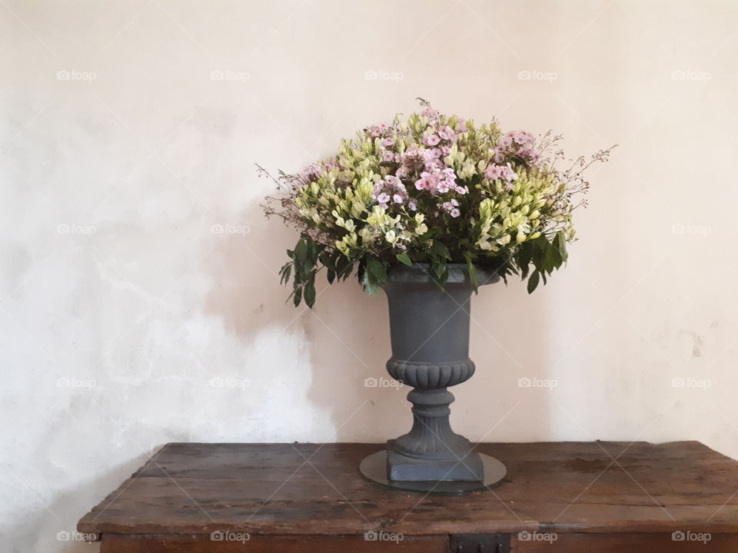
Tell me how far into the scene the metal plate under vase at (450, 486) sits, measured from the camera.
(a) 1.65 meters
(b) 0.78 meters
(a)
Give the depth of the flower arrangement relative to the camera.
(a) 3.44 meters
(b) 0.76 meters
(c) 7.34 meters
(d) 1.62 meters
(d)
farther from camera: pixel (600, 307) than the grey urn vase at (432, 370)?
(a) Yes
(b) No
(a)
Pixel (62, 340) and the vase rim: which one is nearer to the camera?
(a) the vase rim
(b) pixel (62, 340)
(a)
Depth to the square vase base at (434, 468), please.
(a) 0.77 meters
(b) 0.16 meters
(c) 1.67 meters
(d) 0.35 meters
(c)
